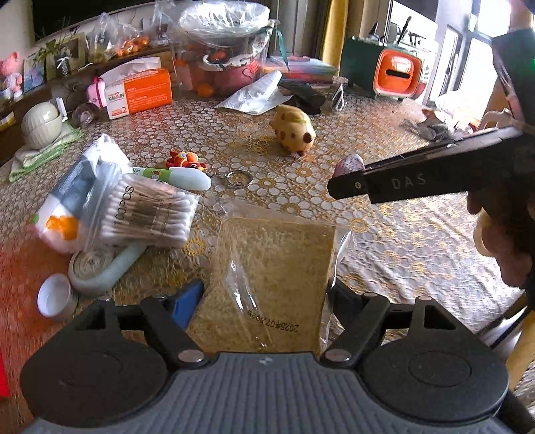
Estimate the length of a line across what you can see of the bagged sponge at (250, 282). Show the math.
Real size ≈ 6.6 cm
Opposite edges: (210, 273), (324, 301)
Size in pixels = sqrt((324 - 210)^2 + (301 - 273)^2) = 117 px
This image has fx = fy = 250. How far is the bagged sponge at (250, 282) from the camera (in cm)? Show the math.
Distance from the camera = focal length * real size / size in pixels = 250 * 6.6 / 117 = 14.1 cm
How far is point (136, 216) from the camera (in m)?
0.177
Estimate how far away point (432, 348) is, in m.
0.053
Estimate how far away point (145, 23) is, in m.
1.114
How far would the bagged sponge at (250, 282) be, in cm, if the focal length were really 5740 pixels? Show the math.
Distance from the camera = focal length * real size / size in pixels = 5740 * 6.6 / 117 = 323.8 cm
